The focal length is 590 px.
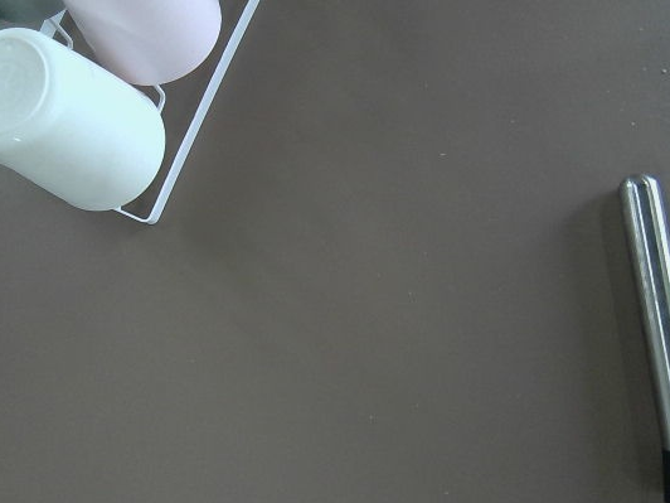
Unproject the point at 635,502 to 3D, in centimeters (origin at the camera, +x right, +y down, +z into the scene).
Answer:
(19.2, 16.0, 37.7)

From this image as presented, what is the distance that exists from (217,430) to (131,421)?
6.0 centimetres

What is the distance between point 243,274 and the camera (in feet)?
1.310

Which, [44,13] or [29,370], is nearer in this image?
[44,13]

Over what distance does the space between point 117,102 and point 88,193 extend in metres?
0.050

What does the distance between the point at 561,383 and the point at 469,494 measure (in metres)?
0.094

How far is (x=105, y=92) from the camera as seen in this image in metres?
0.275

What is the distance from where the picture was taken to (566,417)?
0.383m

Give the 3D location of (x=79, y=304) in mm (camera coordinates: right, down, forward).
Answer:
(-178, 37, 403)

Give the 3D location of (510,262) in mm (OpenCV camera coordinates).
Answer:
(116, 8, 391)

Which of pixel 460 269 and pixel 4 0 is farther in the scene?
pixel 460 269

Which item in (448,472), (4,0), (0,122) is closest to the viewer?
(0,122)

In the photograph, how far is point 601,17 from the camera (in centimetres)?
39.9

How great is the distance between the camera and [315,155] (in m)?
0.402

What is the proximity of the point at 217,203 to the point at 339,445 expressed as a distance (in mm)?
183

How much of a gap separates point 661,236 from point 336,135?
0.711 ft

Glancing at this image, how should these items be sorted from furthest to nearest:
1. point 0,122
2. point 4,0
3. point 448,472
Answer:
point 448,472 > point 4,0 > point 0,122

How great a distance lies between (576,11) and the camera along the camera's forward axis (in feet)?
1.311

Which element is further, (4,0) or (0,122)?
(4,0)

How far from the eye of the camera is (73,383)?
40.0cm

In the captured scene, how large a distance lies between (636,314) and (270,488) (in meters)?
0.266

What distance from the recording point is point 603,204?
0.391m

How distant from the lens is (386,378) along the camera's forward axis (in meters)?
0.390
